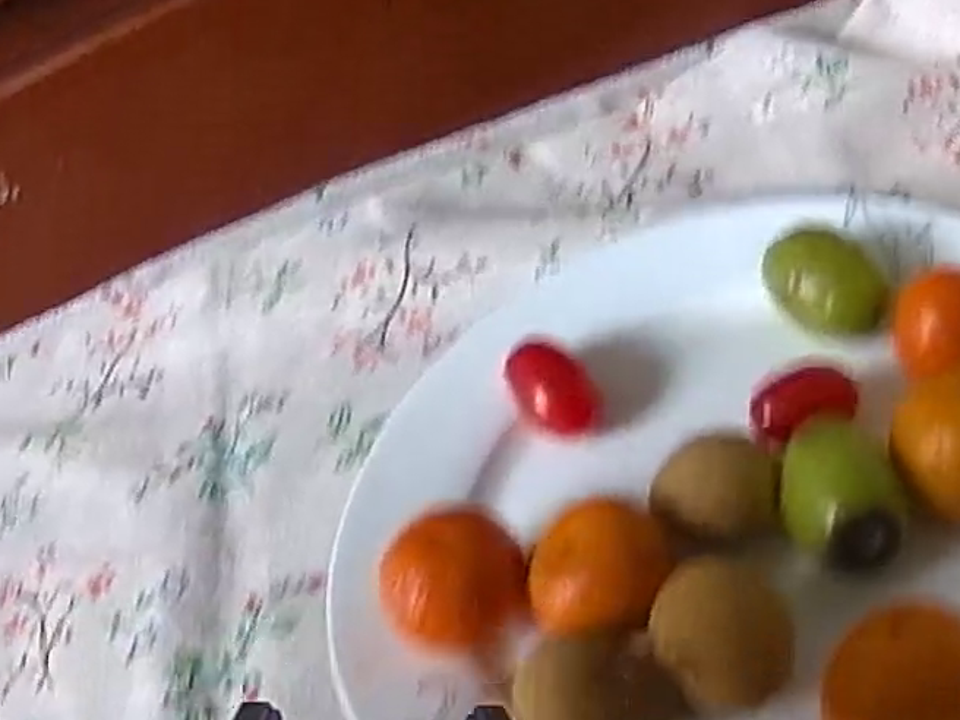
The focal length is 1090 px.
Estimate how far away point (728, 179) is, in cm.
33.1
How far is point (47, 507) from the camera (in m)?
0.369
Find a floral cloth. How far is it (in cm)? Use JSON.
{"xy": [85, 530], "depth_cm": 34.9}
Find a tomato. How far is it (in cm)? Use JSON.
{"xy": [549, 385], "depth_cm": 27.2}
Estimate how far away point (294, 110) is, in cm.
37.9
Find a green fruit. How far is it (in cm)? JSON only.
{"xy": [826, 280], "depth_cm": 24.9}
